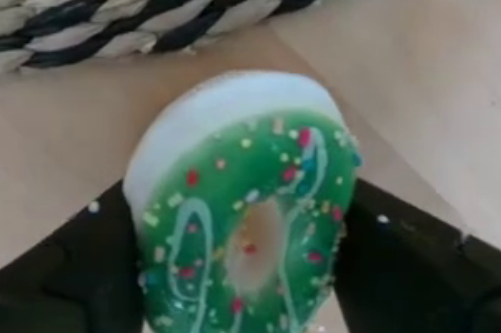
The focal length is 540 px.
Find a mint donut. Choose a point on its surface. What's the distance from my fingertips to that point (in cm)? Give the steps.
Where the fingertips would meet: at (239, 190), depth ≈ 10.9 cm
Mint donut: at (247, 160), depth ≈ 7.8 cm
Forward = object depth - fingertip depth = 7.8 - 10.9 = -3.1 cm
Right of the fingertips ≈ -0.2 cm
Down from the fingertips ≈ -1.0 cm
Total distance = sqrt(forward^2 + right^2 + down^2) = sqrt((-3.1)^2 + (-0.2)^2 + (-1.0)^2) = 3.3 cm
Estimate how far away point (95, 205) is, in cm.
8.5
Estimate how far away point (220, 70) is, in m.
0.09
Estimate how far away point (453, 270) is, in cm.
6.4
